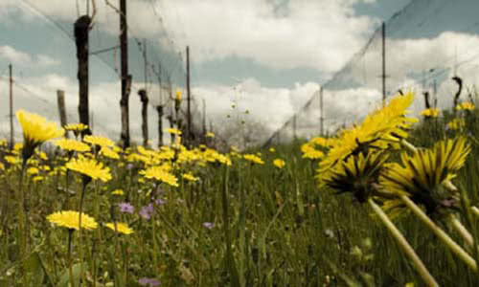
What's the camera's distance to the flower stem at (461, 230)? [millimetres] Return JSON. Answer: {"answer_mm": 215}
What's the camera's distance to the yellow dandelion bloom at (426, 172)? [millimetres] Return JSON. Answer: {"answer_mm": 225}
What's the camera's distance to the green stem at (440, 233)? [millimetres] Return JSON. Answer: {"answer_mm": 213}
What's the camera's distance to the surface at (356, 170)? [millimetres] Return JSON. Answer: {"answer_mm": 239}
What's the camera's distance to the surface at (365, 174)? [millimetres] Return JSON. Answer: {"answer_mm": 237}
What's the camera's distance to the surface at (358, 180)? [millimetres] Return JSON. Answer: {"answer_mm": 236}
